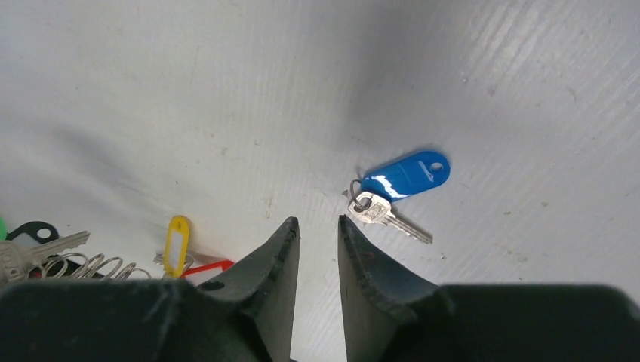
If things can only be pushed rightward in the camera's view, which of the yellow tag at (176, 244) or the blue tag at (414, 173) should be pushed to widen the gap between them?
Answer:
The blue tag.
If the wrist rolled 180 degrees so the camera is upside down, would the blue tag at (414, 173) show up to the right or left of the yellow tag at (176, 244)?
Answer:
Left.
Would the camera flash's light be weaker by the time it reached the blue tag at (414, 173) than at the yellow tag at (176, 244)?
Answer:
No.
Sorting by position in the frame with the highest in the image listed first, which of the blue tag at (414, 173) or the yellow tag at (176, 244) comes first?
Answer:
The blue tag.
